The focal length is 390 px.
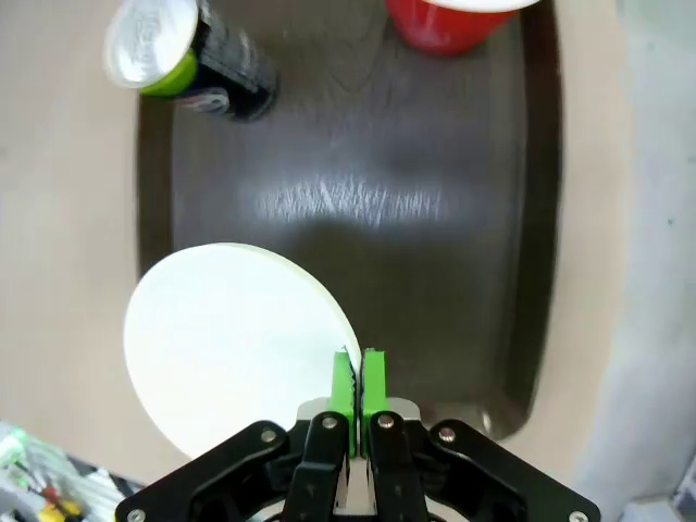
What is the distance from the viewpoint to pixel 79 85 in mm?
266

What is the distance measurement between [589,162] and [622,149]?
1.20 inches

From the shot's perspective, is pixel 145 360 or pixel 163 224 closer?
pixel 145 360

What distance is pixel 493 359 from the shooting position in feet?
0.872

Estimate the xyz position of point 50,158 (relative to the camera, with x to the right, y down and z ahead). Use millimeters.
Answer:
(-285, -105, 284)

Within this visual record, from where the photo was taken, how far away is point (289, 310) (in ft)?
0.489

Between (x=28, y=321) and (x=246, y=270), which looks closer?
(x=246, y=270)

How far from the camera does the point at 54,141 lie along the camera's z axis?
28.0 centimetres

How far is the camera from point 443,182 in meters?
0.246

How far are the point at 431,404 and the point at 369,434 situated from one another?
196 mm

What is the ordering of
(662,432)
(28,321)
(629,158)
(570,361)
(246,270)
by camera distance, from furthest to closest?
(662,432) → (28,321) → (570,361) → (629,158) → (246,270)

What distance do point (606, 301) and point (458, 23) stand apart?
0.214 m

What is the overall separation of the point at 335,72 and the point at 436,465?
0.773 ft

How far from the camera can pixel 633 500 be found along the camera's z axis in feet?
4.062

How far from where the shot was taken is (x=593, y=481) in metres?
1.241

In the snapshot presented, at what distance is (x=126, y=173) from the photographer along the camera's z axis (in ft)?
0.905

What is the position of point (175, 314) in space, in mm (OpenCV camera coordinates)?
(-75, 19, 154)

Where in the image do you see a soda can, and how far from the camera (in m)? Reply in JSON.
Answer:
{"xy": [186, 64], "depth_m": 0.143}

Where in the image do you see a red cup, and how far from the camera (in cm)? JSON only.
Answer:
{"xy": [457, 23], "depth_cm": 16.2}

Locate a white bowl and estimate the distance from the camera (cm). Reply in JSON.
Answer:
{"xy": [234, 337], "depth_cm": 15.5}
